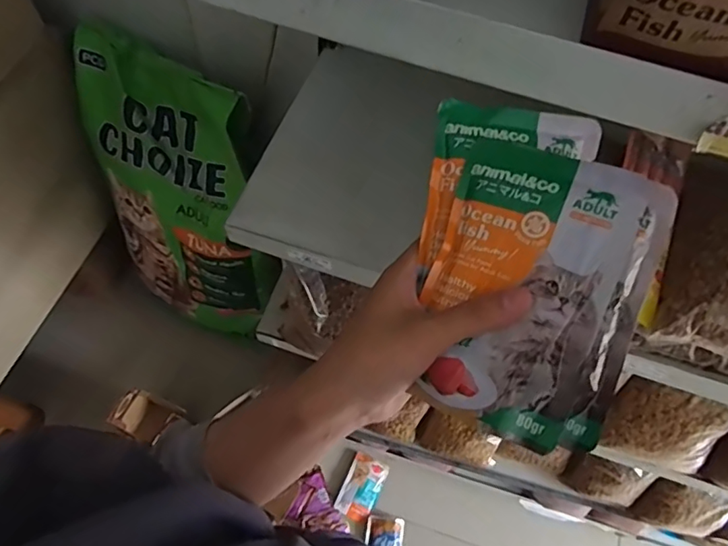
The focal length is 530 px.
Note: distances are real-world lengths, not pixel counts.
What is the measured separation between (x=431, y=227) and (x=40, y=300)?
46.23 inches

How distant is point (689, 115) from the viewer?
0.29 metres

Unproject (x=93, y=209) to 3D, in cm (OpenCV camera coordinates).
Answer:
(-66.0, -15.5, 130.5)

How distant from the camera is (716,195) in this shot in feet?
1.66

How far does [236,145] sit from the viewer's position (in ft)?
3.22

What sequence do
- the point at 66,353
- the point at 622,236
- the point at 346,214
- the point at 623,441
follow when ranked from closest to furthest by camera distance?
1. the point at 622,236
2. the point at 346,214
3. the point at 623,441
4. the point at 66,353

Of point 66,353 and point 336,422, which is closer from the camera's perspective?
point 336,422

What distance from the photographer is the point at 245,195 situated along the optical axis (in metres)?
0.61

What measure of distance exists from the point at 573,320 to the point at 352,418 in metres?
0.13

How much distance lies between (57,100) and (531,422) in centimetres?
116.6

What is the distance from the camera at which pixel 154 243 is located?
1215mm

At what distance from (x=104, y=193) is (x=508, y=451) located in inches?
43.73

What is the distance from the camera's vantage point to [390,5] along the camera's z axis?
29.1 centimetres

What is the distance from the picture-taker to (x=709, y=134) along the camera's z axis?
0.29m

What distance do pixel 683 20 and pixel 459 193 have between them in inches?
5.13

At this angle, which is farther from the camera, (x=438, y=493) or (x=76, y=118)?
(x=438, y=493)

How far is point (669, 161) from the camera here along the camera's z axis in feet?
1.72

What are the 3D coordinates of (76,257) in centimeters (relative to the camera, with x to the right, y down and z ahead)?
(-68.3, -3.6, 127.1)

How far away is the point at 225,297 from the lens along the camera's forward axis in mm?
1227

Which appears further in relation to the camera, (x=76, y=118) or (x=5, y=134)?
(x=76, y=118)

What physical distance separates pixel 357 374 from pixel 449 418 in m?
0.74

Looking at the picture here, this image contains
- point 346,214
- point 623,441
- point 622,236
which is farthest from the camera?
point 623,441

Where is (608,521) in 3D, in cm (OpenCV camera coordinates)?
(54.6, 55.5, 119.4)
